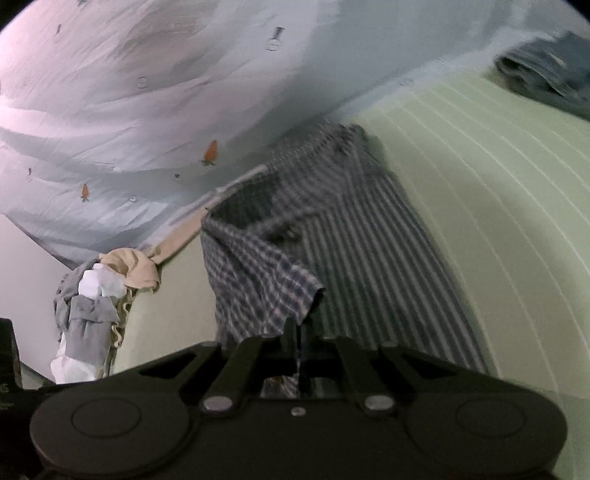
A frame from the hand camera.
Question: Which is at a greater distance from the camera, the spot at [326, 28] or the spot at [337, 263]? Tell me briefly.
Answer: The spot at [326, 28] is further away.

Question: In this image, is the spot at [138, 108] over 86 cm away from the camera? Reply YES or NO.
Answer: NO.

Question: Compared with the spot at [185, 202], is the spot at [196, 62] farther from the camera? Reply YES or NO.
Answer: NO.

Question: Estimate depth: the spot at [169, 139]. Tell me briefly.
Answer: Close to 52.0 cm.

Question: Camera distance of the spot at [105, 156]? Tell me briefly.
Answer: The camera is 52.9 cm from the spot at [105, 156].

